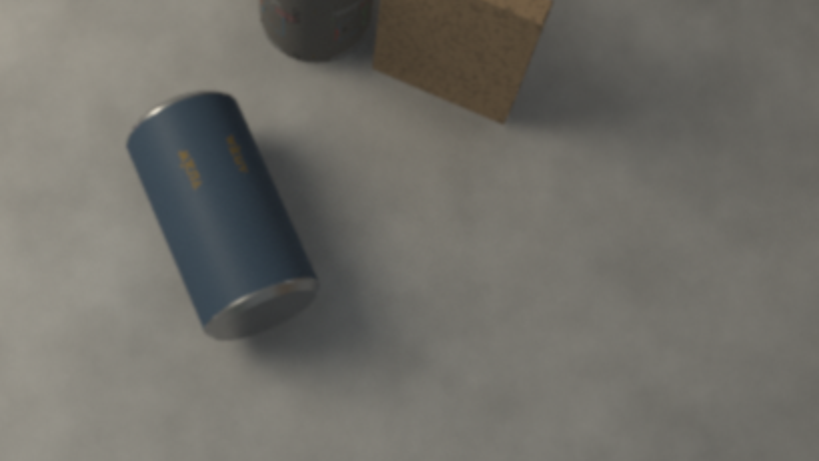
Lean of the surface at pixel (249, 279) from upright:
85°
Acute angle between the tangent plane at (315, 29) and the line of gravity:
0°
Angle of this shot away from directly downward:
20°
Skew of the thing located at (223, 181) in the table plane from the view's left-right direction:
65°
